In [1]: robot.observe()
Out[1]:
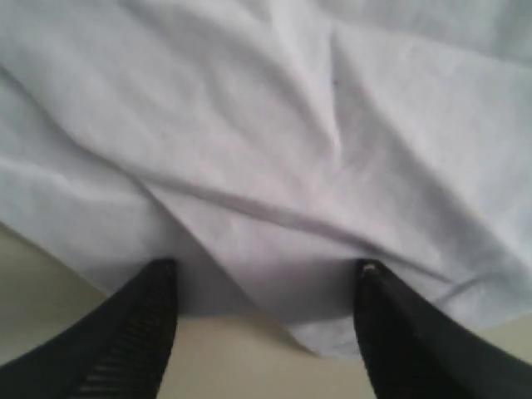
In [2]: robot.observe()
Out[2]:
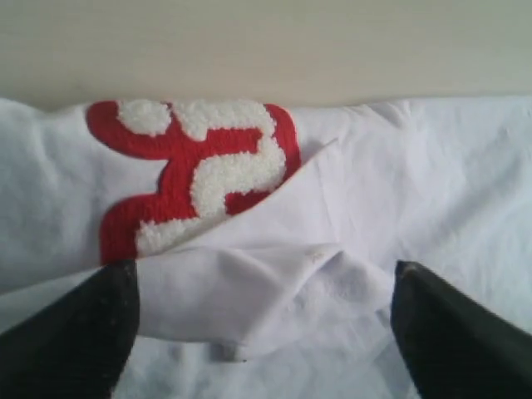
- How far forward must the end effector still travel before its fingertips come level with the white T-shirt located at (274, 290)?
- ~1.4 in.
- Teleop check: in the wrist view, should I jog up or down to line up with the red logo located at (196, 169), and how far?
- 0.8 in up.
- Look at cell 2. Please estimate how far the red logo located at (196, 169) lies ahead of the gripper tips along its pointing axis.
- ~1.9 in.
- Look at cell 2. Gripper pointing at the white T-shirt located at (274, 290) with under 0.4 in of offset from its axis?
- No.
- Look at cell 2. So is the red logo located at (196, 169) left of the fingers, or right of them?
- Left.
